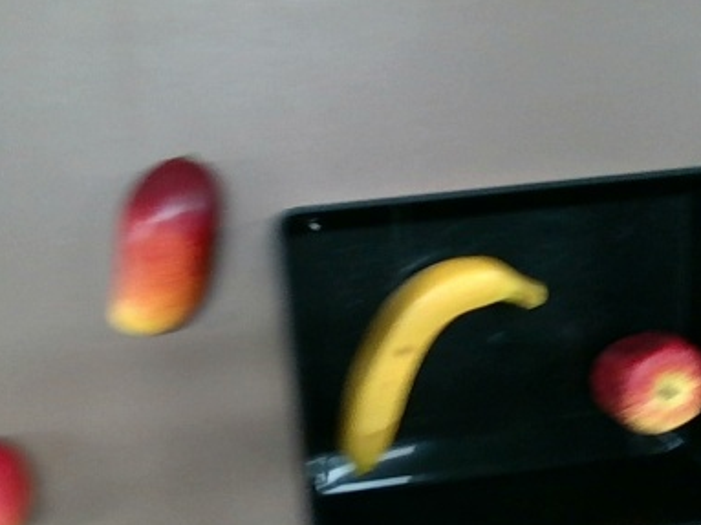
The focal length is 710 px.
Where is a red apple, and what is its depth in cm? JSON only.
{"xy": [650, 377], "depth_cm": 48.6}
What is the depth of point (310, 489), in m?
0.481
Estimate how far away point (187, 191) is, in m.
0.449
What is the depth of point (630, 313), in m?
0.541
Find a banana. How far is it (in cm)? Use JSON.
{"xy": [460, 286], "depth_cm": 49.1}
